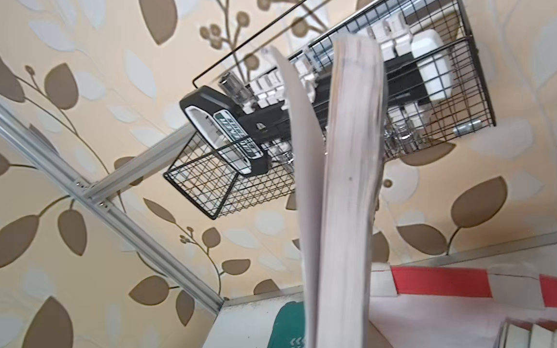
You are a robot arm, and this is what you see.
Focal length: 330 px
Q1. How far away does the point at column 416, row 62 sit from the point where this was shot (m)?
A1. 0.241 meters

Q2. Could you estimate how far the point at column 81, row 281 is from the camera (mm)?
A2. 780 millimeters

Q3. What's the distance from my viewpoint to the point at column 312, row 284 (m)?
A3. 0.069 meters

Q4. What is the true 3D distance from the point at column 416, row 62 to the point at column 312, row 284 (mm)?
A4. 223 millimeters

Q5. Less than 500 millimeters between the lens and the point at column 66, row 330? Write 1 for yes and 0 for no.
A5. 0

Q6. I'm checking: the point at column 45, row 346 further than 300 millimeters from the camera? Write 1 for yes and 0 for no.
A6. 1

